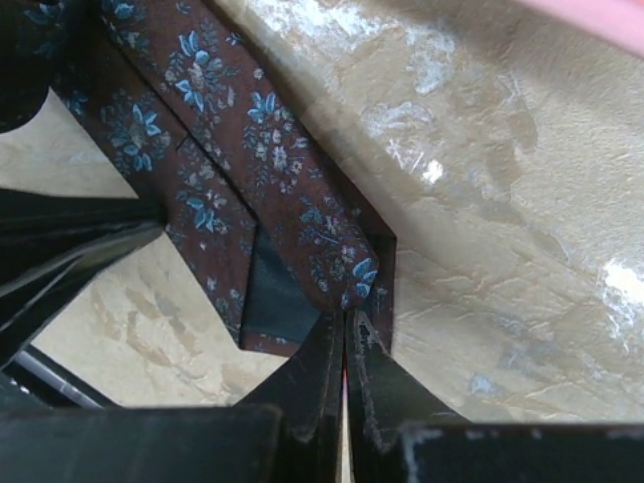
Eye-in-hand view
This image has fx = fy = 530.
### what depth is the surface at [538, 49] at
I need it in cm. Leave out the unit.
14.0

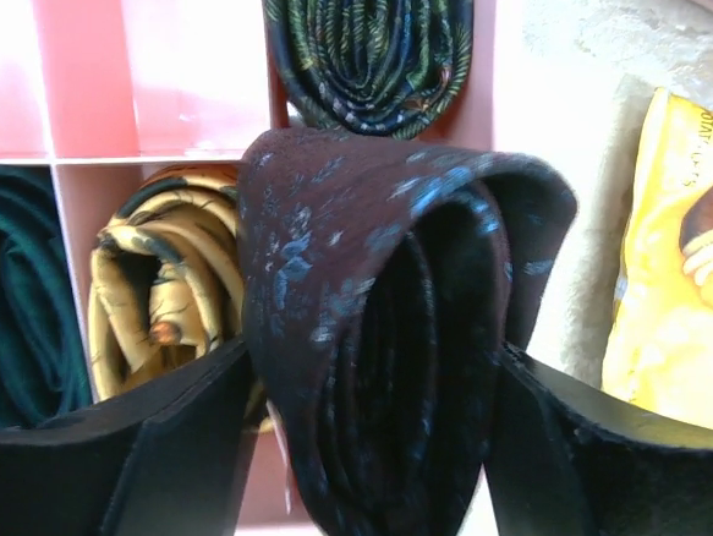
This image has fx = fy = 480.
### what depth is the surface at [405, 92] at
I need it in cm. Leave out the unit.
15.1

